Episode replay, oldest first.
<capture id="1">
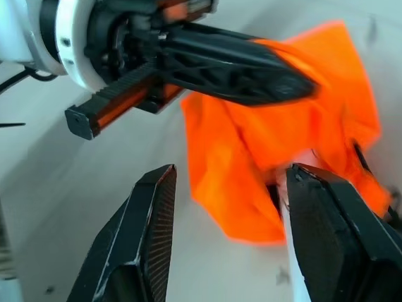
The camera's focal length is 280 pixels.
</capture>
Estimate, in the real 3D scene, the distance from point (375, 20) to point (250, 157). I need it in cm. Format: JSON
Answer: {"answer_cm": 16.0}
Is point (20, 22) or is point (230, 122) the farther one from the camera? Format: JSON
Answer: {"answer": "point (230, 122)"}
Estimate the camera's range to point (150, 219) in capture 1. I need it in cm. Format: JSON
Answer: {"answer_cm": 6.7}
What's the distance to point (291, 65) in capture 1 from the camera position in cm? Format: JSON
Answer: {"answer_cm": 11.4}
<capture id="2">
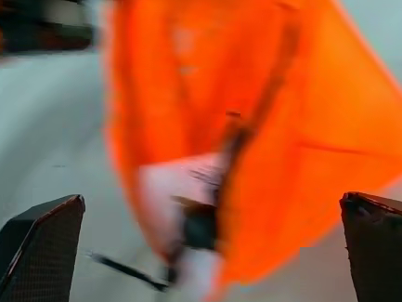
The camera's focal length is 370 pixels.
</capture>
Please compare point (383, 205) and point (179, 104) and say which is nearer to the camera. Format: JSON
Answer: {"answer": "point (383, 205)"}
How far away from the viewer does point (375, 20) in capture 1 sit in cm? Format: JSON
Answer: {"answer_cm": 22.2}
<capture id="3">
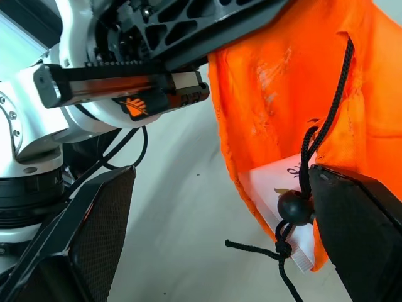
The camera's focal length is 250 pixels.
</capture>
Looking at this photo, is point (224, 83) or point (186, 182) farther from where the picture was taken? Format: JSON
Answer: {"answer": "point (186, 182)"}
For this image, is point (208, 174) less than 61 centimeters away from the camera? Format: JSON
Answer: {"answer": true}
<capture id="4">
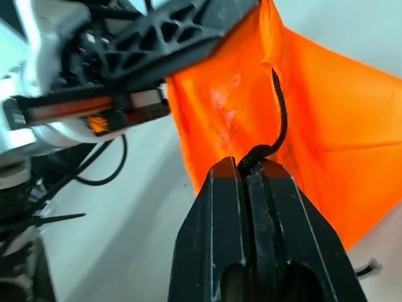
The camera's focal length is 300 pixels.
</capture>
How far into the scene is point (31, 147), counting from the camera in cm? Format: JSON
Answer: {"answer_cm": 20.5}
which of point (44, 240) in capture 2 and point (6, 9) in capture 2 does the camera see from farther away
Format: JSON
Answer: {"answer": "point (6, 9) in capture 2"}
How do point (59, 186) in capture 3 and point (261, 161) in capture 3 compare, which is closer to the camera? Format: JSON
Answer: {"answer": "point (261, 161) in capture 3"}
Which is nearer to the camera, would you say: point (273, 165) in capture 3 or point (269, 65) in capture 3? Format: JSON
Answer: {"answer": "point (269, 65) in capture 3"}
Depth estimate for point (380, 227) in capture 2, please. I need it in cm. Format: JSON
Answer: {"answer_cm": 8.3}
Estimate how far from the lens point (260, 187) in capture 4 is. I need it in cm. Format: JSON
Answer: {"answer_cm": 7.4}
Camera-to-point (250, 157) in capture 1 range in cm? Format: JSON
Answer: {"answer_cm": 18.4}
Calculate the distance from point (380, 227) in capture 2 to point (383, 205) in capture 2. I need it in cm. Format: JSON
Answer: {"answer_cm": 0.5}
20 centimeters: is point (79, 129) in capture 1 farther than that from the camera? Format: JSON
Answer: {"answer": false}
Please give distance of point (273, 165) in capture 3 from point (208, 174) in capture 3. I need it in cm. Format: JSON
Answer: {"answer_cm": 18.8}
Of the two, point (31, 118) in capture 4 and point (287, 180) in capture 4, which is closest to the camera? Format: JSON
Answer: {"answer": "point (287, 180) in capture 4"}
